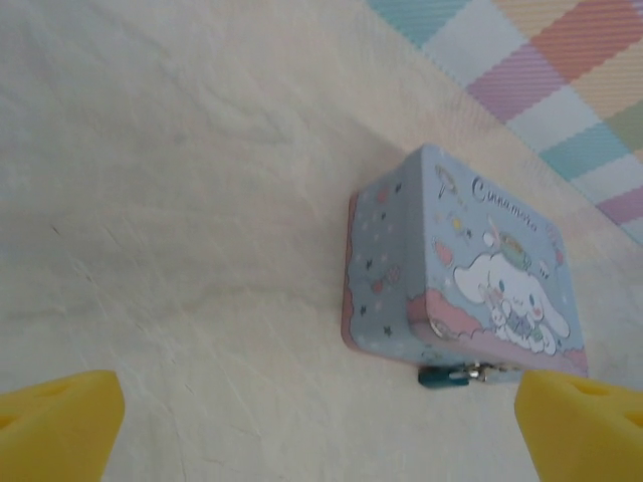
Align with the pale blue cartoon tin located at (458,290): left or right? Answer in a sentence.
Compared with the jaws, the pale blue cartoon tin located at (458,290) is off to the right.
